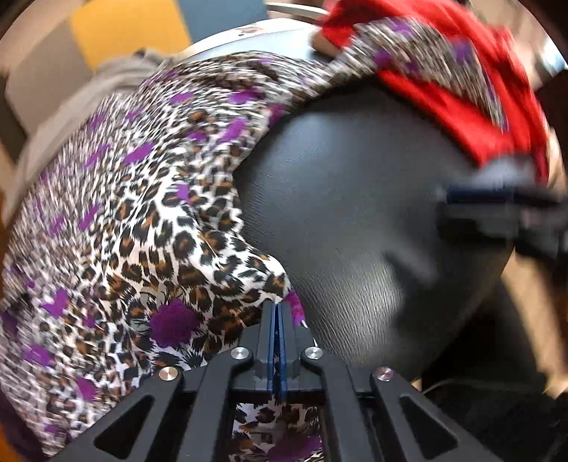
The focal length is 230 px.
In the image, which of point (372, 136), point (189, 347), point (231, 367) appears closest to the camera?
point (231, 367)

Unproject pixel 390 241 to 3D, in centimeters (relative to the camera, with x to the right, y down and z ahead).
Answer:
(9.7, 0.8, 19.3)

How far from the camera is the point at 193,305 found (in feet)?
0.422

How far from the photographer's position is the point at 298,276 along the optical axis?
188 mm

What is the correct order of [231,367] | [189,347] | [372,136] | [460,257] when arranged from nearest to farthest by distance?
1. [231,367]
2. [189,347]
3. [460,257]
4. [372,136]

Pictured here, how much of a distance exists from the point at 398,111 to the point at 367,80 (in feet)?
0.311

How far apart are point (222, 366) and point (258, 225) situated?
15.2cm

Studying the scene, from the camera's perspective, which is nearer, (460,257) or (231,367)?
(231,367)

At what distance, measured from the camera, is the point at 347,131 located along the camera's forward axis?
251 millimetres

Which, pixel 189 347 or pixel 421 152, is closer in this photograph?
pixel 189 347

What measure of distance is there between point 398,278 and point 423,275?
0.027 metres

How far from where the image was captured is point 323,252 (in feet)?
0.639

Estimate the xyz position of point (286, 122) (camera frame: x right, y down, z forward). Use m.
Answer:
(0.004, -0.136, 0.264)

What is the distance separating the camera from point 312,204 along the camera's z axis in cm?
21.5

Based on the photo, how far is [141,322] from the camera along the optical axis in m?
0.126

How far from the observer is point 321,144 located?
24.5cm

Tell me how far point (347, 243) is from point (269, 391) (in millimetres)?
153

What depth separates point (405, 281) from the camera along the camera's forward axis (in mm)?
177

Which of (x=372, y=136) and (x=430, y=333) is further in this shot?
(x=372, y=136)

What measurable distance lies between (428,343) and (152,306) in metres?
0.220

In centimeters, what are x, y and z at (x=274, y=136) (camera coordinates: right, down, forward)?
(-1.1, -11.1, 25.4)

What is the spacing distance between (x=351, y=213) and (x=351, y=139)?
0.100 metres

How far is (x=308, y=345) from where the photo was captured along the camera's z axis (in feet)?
0.278
